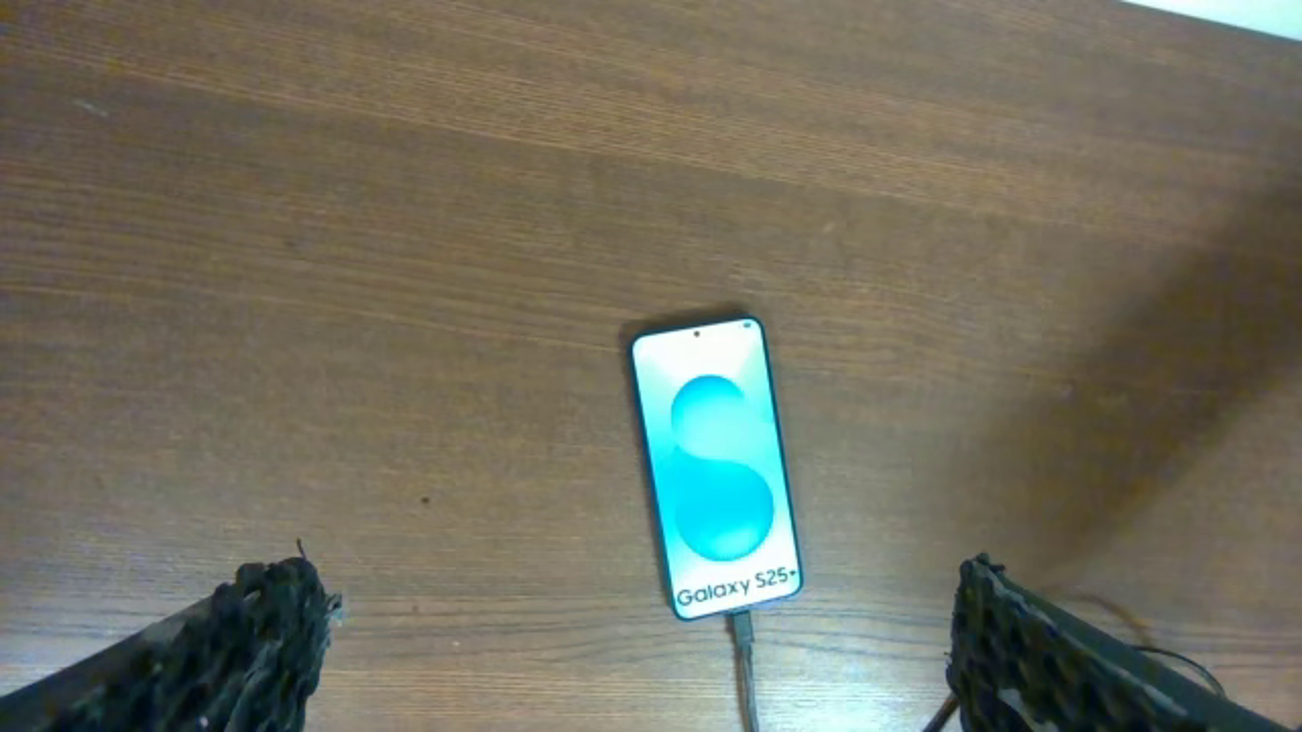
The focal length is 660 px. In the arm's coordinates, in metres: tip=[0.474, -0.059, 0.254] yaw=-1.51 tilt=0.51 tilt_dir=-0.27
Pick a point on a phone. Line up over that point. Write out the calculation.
Phone: pixel (702, 375)
Going straight down, the gripper lands at: (561, 443)
Error right in the picture ≈ 0.075 m
Error up in the picture ≈ 0.037 m
Picture right, in the arm's axes = (cos(yaw), sin(yaw)) = (cos(-1.51), sin(-1.51)) = (0.061, -0.998)
Picture up, in the arm's axes = (-sin(yaw), cos(yaw)) = (0.998, 0.061)
Move = error right × picture right + error up × picture up = 0.075 × (0.061, -0.998) + 0.037 × (0.998, 0.061) = (0.042, -0.073) m
New position = tip + move = (0.474, -0.059) + (0.042, -0.073) = (0.516, -0.132) m
Distance to move = √(0.042² + (-0.073)²) = 0.084 m
Lined up to begin with (within 0.02 m)? 0.084 ≥ 0.02, so no
